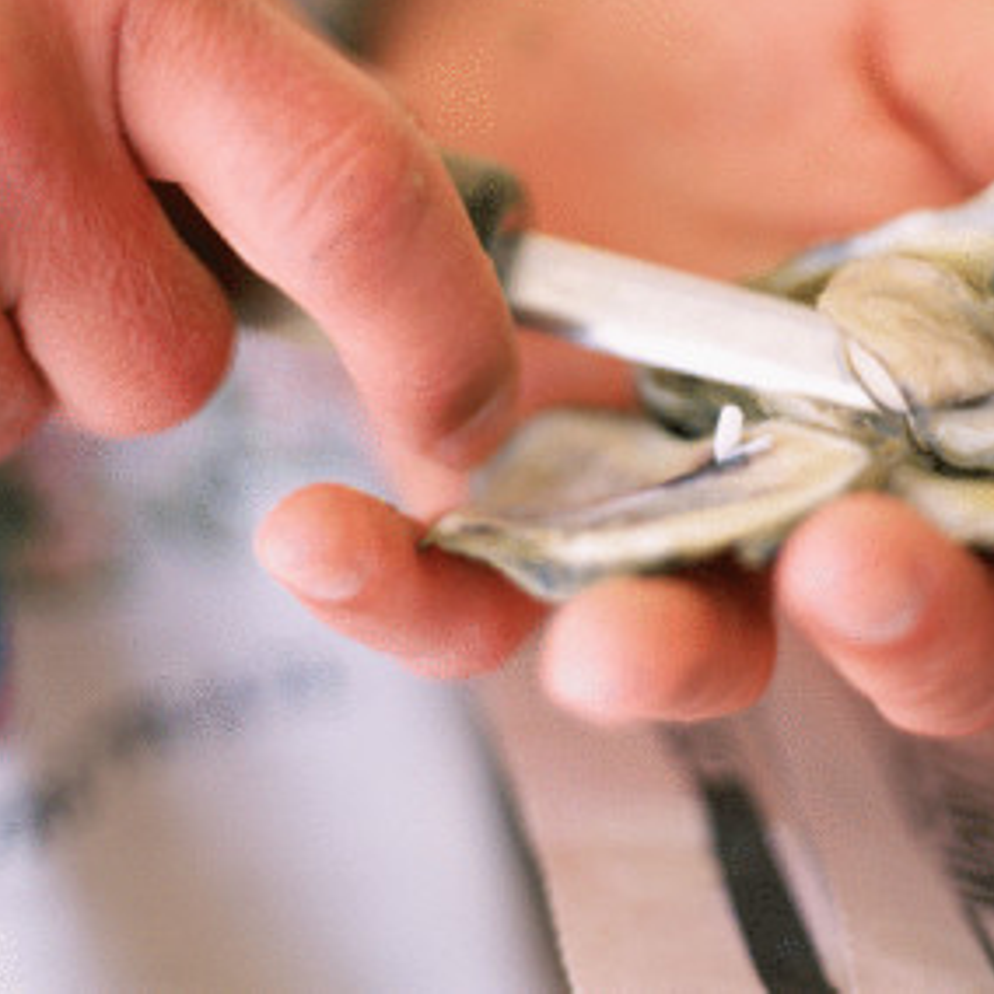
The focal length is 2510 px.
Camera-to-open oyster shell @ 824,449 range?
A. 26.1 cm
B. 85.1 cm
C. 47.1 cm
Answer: A. 26.1 cm
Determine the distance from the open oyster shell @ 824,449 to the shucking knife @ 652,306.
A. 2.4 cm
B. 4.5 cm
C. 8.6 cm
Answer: A. 2.4 cm
